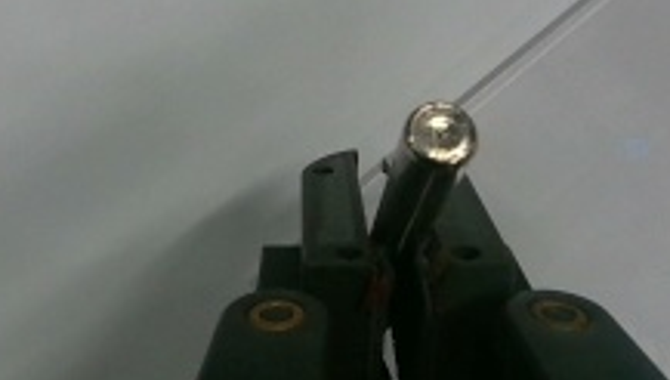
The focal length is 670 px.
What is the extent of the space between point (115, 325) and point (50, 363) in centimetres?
1.2

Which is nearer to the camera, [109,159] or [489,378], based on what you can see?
[489,378]

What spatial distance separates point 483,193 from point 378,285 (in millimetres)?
50

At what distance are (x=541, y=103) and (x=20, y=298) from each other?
10.3 cm

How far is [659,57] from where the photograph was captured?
13.8cm

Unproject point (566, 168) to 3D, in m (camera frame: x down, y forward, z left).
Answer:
(-0.004, 0.128, -0.044)

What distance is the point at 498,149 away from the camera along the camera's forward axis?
129 mm

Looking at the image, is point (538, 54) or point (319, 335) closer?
point (319, 335)

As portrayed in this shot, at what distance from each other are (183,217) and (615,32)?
0.095m

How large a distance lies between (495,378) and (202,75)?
0.081 metres

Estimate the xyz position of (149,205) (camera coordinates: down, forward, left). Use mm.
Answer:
(3, 120, 34)

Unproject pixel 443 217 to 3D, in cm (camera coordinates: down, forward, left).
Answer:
(0.4, 8.8, -1.4)

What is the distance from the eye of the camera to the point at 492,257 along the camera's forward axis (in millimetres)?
80

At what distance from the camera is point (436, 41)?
0.445ft

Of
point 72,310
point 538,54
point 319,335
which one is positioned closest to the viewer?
point 319,335

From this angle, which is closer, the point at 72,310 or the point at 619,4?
the point at 72,310

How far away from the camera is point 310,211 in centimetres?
9.2

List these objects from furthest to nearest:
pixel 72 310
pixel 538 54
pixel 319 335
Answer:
pixel 538 54 > pixel 72 310 > pixel 319 335

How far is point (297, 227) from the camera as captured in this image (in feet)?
0.383

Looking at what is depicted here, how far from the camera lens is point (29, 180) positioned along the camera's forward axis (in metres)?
0.120

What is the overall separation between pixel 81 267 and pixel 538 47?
0.320ft

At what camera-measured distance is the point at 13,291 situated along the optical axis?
0.114 m

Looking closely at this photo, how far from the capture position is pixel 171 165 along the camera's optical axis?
0.404 ft
